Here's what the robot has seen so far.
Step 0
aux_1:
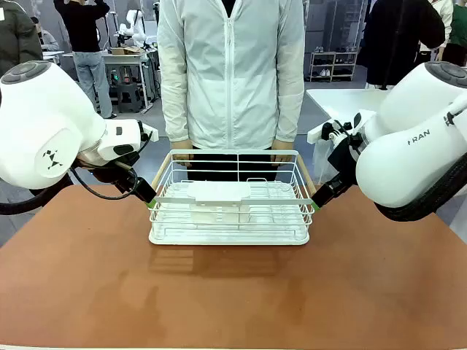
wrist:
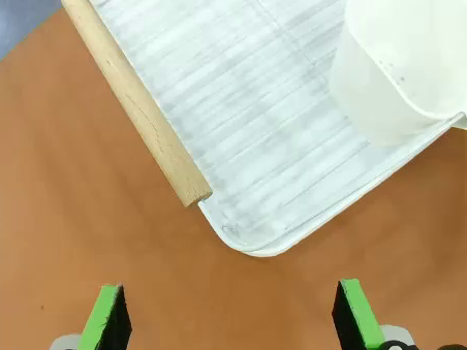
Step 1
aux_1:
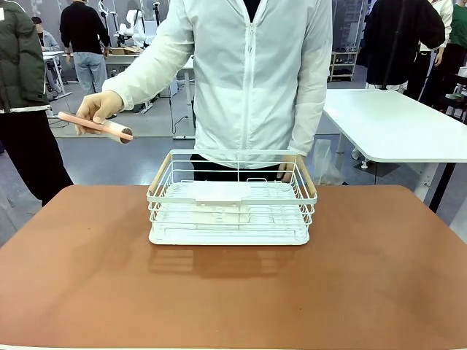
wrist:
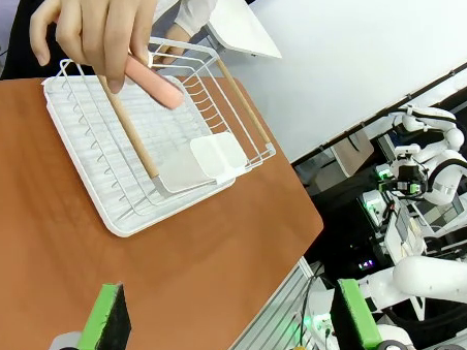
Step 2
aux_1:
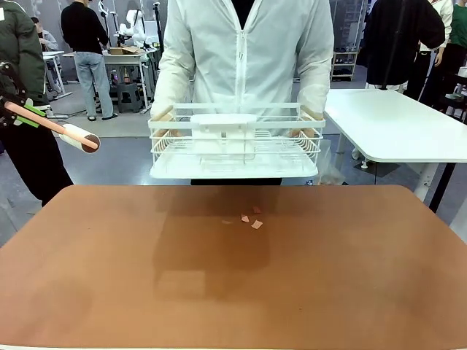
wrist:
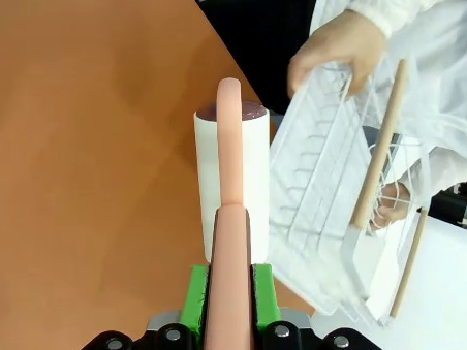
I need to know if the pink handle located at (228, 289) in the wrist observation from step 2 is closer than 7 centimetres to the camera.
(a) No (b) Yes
a
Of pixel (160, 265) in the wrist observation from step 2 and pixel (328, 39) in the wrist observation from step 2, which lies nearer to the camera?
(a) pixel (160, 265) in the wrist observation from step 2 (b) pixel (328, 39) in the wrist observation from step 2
b
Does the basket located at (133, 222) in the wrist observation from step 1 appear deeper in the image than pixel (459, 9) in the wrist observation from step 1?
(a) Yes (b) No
b
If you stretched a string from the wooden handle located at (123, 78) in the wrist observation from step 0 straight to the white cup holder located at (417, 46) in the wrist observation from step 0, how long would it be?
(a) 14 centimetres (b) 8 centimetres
a
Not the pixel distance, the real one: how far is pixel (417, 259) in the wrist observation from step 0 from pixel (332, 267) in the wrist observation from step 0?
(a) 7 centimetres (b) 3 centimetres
a
